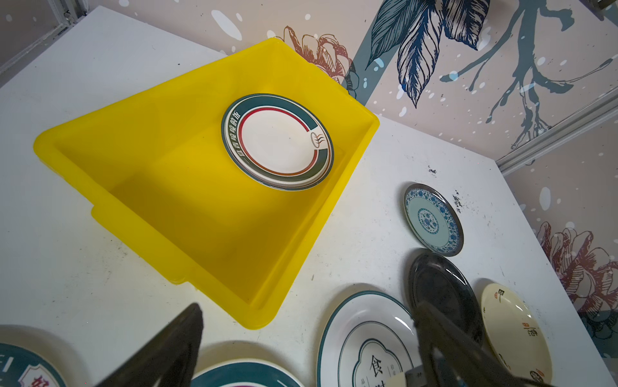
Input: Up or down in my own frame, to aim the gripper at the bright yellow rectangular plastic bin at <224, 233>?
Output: down
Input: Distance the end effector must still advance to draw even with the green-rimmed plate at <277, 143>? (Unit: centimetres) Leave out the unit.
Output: 31
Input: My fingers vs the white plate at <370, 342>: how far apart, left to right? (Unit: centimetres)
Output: 8 to the right
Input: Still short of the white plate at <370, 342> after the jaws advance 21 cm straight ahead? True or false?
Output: false
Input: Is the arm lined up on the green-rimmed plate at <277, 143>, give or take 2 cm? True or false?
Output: false
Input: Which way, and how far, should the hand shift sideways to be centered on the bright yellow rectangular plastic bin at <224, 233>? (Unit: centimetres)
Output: 11 to the left
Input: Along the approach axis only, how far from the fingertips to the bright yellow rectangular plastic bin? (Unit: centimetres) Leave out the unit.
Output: 17
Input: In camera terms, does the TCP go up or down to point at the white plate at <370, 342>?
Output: down
